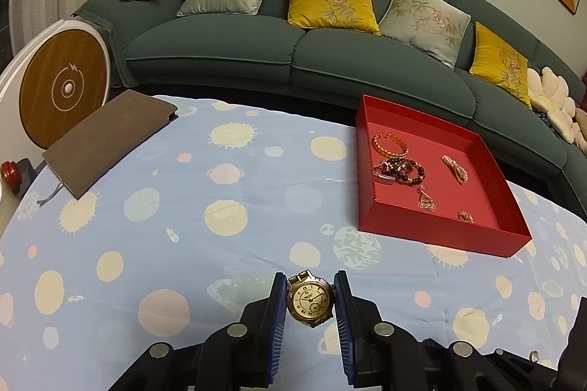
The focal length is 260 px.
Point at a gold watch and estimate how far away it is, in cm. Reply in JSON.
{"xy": [309, 300], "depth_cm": 11.7}
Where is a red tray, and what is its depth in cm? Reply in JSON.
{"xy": [441, 235], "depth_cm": 26.3}
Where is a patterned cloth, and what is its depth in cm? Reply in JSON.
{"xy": [185, 229], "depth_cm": 23.6}
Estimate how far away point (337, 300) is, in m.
0.108
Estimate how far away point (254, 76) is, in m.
0.805
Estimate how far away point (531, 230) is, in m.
0.341
